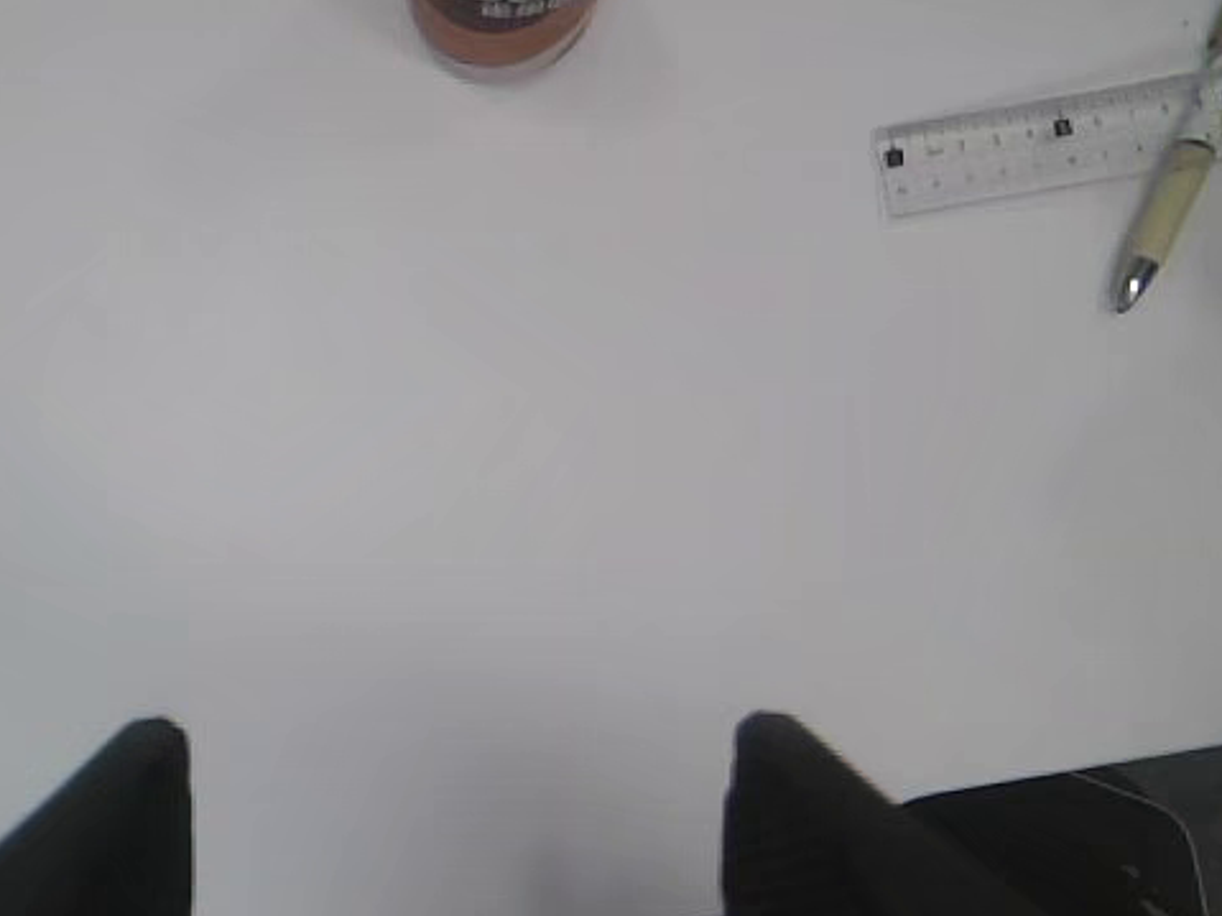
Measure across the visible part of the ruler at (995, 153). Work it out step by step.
True span: about 9.3 cm
Edges: (880, 175), (1181, 120)
Span in the image = sqrt((1181 - 880)^2 + (175 - 120)^2) = 306 px
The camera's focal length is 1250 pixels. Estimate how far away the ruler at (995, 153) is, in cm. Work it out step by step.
Depth = focal length * true span / span in the image = 1250 * 9.3 / 306 = 38.0 cm
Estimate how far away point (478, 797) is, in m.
0.376
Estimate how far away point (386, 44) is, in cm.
39.3
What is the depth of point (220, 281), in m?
0.387
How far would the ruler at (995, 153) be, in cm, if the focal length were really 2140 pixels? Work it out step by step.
Depth = focal length * true span / span in the image = 2140 * 9.3 / 306 = 65.0 cm
